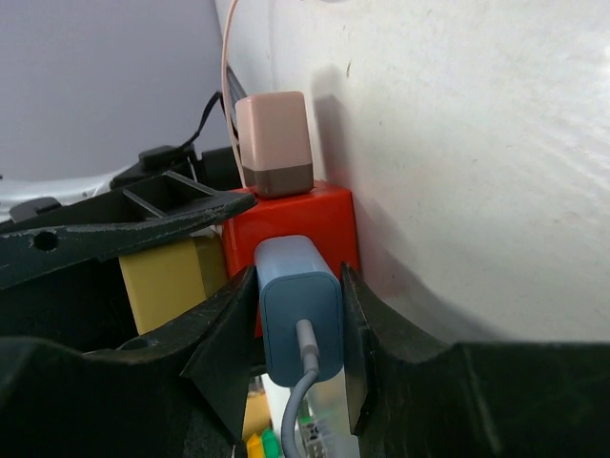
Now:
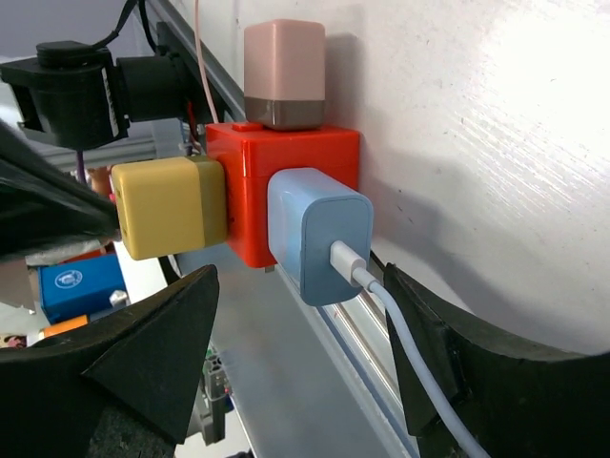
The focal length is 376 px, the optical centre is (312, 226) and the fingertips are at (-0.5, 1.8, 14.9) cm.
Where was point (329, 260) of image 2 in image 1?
[296, 338]
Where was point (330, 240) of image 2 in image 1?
[294, 319]
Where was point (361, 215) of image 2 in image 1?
[326, 291]
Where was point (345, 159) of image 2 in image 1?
[336, 221]
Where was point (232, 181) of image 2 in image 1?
[226, 253]
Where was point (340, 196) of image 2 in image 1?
[301, 273]
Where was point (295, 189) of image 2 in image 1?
[268, 263]
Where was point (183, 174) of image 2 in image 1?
[181, 249]
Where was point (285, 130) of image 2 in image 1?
[275, 197]
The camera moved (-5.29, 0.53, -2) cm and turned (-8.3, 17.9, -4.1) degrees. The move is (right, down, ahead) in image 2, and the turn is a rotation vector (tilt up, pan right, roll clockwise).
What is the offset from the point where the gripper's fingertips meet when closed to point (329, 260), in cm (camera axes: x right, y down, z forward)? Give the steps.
Same point in image 1: (296, 338)
Lens distortion: small
With the camera's turn undone = (296, 338) rotated by (8.3, -17.9, 4.1) degrees = (169, 280)
Shift in x = 169 - 329 = -160 px
Pixels from centre = 169 - 312 = -143 px
Depth = (focal length × move right - pixels from centre × move ahead) / shift = (376 × (-5.29) - (-143) × (-2)) / (-160) = (-1989.04 - 286) / (-160) = -2275.04 / (-160) = 14.2 cm
Right of the camera = (x - centre x) × depth / focal length = (329 - 312) × 14.2 / 376 = 0.6 cm
Down from the camera = (y - centre y) × depth / focal length = (260 - 226) × 14.2 / 376 = 1.3 cm
From the fingertips = (right, down, depth) - fingertips = (0.6, 1.3, 14.2) - (-0.5, 1.8, 14.9) = (1.1, -0.5, -0.7) cm
Would the fingertips close on that exact spot? yes
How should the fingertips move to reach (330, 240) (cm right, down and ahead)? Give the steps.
Same point in image 1: (294, 319)
Lens distortion: small
With the camera's turn undone = (294, 319) rotated by (8.3, -17.9, 4.1) degrees = (167, 261)
Shift in x = 167 - 330 = -163 px
Pixels from centre = 167 - 312 = -145 px
Depth = (focal length × move right - pixels from centre × move ahead) / shift = (376 × (-5.29) - (-145) × (-2)) / (-163) = (-1989.04 - 290) / (-163) = -2279.04 / (-163) = 14.0 cm
Right of the camera = (x - centre x) × depth / focal length = (330 - 312) × 14.0 / 376 = 0.7 cm
Down from the camera = (y - centre y) × depth / focal length = (240 - 226) × 14.0 / 376 = 0.5 cm
From the fingertips = (right, down, depth) - fingertips = (0.7, 0.5, 14.0) - (-0.5, 1.8, 14.9) = (1.2, -1.3, -0.9) cm
Would the fingertips close on that exact spot? maybe
